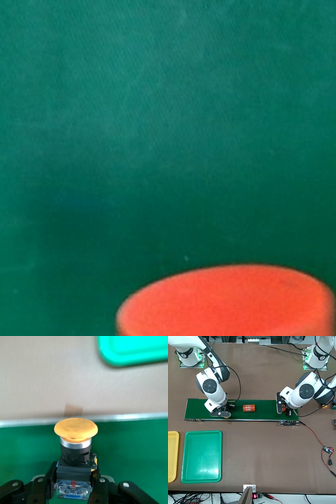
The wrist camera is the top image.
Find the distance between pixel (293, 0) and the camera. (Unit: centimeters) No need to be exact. around 17 centimeters
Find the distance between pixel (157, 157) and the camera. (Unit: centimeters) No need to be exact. around 17 centimeters
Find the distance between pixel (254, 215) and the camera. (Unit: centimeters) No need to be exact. around 17 centimeters
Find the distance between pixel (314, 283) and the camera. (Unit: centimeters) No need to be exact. around 14 centimeters
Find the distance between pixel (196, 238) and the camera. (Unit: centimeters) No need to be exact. around 17 centimeters
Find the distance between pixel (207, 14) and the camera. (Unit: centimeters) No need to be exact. around 17 centimeters
